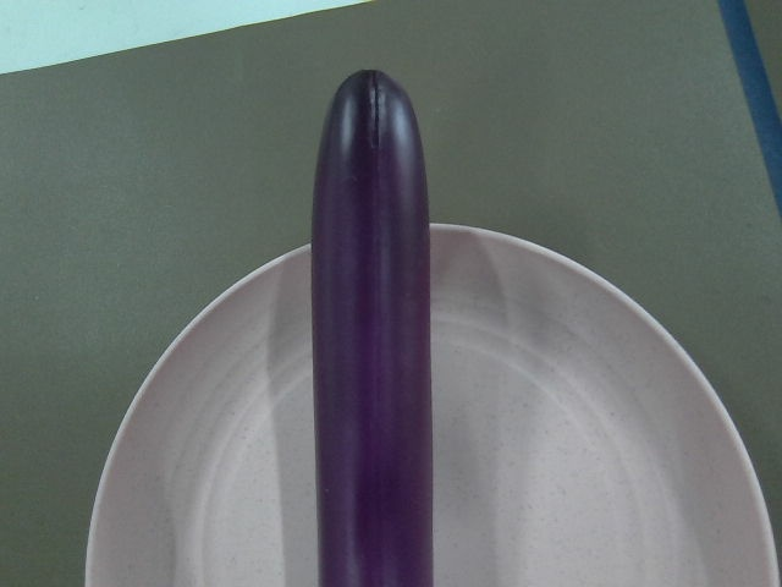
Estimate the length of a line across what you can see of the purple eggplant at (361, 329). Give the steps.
Physical size ≈ 3.8 cm
Opposite edges: (313, 330), (430, 328)
Size in the image = sqrt((430 - 313)^2 + (330 - 328)^2) = 117 px
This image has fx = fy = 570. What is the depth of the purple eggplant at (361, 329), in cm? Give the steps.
Distance = focal length * physical size / size in the image = 570 * 3.8 / 117 = 18.5 cm
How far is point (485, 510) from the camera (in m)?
0.210
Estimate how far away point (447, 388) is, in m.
0.224
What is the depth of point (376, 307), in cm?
17.8
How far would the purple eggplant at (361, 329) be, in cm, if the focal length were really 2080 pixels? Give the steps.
Distance = focal length * physical size / size in the image = 2080 * 3.8 / 117 = 67.6 cm
